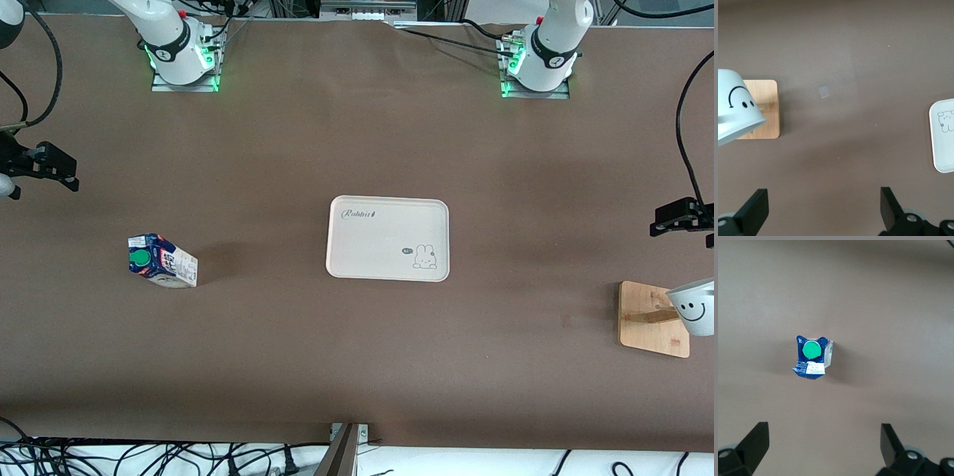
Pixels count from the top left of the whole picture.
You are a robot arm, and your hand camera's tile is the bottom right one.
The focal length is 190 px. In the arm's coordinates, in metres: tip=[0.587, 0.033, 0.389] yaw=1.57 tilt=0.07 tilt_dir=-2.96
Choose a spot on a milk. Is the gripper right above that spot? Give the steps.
Milk: pixel (812, 358)
Spot straight below the gripper: (836, 373)
Gap right in the image ≈ -0.038 m
Gap up in the image ≈ 0.052 m
Image right, in the arm's axes = (cos(yaw), sin(yaw)) = (cos(1.57), sin(1.57)) = (0.001, 1.000)
Image up, in the arm's axes = (-sin(yaw), cos(yaw)) = (-1.000, 0.001)
Move = gap right × image right + gap up × image up = -0.038 × (0.001, 1.000) + 0.052 × (-1.000, 0.001) = (-0.052, -0.038) m
Target = tip + move = (0.587, 0.033) + (-0.052, -0.038) = (0.535, -0.005) m
Distance to move = √((-0.052)² + (-0.038)²) = 0.064 m
Lined up (within 0.02 m)? 0.064 ≥ 0.02, so no
